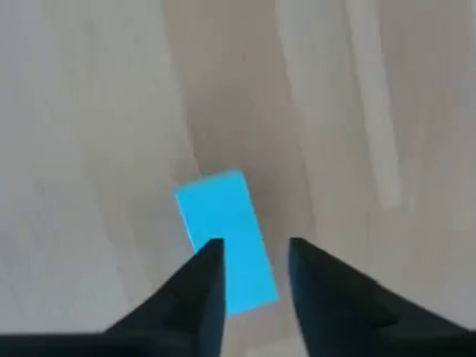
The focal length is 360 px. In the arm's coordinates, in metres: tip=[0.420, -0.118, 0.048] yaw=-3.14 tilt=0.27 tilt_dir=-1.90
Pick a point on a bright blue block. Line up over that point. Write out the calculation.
Bright blue block: pixel (215, 206)
Where the gripper would land: (243, 241)
Gap right in the image ≈ -0.010 m
Gap up in the image ≈ 0.013 m
Image right, in the arm's axes = (cos(yaw), sin(yaw)) = (cos(-3.14), sin(-3.14)) = (-1.000, -0.002)
Image up, in the arm's axes = (-sin(yaw), cos(yaw)) = (0.002, -1.000)
Move = gap right · image right + gap up · image up = -0.010 · (-1.000, -0.002) + 0.013 · (0.002, -1.000) = (0.010, -0.013) m
Goal = tip + move = (0.420, -0.118) + (0.010, -0.013) = (0.430, -0.131) m
Distance to move = √(0.010² + (-0.013)²) = 0.016 m
Lined up before the move (within 0.02 m)? 0.016 < 0.02, so yes
